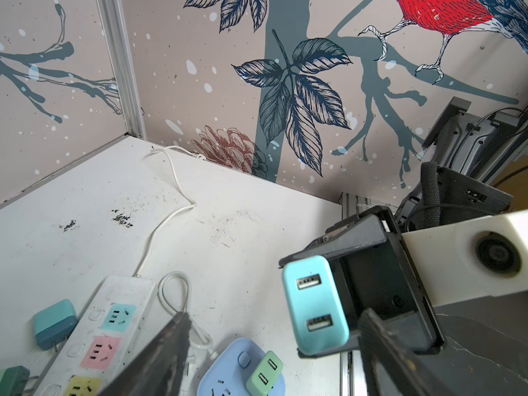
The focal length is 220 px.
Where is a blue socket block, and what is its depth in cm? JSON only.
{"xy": [317, 316], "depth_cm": 10.8}
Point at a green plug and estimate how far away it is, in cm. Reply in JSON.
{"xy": [260, 382], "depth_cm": 26.3}
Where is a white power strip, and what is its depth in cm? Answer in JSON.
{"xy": [93, 356], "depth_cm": 28.8}
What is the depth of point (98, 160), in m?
0.609
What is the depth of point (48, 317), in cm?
31.3
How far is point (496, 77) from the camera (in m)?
0.451
